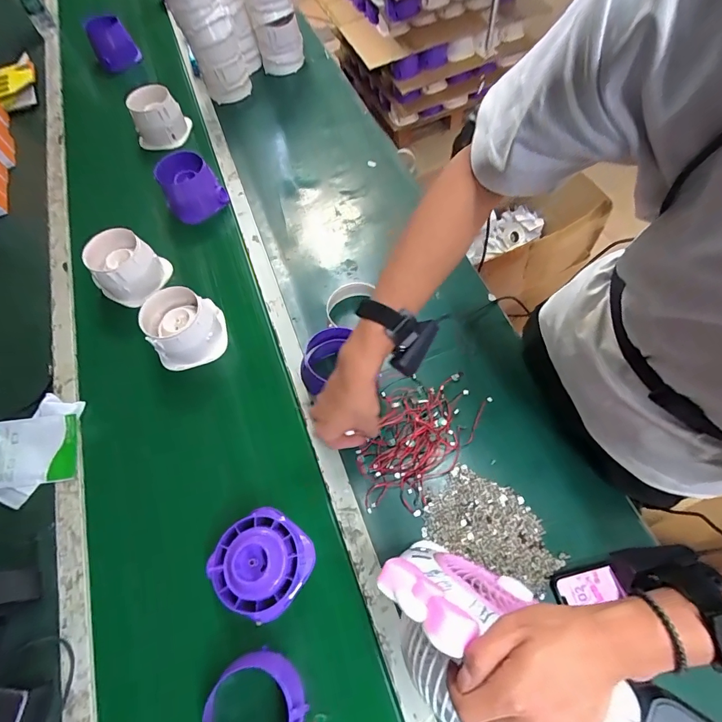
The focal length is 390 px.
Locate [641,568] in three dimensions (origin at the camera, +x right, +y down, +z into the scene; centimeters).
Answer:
(25.9, 19.1, 35.6)

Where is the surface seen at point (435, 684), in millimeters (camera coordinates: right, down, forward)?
(72, 313, 375)

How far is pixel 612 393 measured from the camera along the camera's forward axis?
1.443 feet

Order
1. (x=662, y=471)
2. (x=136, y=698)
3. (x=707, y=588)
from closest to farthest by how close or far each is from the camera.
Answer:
(x=707, y=588) < (x=662, y=471) < (x=136, y=698)

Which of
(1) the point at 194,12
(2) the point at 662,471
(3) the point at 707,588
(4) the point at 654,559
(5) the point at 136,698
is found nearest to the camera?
(3) the point at 707,588

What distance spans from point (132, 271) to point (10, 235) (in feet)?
1.774

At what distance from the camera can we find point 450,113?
197.6 cm

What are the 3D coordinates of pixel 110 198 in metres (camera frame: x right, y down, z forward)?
(-0.983, -0.639, 1.540)

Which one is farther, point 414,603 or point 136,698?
point 136,698

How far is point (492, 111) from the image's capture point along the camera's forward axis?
1.189 feet

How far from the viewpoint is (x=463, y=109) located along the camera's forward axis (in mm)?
2002

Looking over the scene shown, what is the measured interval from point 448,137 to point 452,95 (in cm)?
21.8

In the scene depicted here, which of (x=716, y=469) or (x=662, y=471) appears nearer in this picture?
(x=716, y=469)

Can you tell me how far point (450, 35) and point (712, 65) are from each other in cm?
192.9

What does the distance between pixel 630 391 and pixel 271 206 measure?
87.0cm

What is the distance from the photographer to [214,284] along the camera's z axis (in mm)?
885

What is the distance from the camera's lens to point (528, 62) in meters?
0.327

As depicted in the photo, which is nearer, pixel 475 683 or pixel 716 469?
pixel 475 683

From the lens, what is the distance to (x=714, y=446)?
0.384 meters

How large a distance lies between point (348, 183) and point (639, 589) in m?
0.921

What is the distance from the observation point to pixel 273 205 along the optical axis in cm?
98.3

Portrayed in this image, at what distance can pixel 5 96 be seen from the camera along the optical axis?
1109 millimetres

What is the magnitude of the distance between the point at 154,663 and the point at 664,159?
86.8 cm
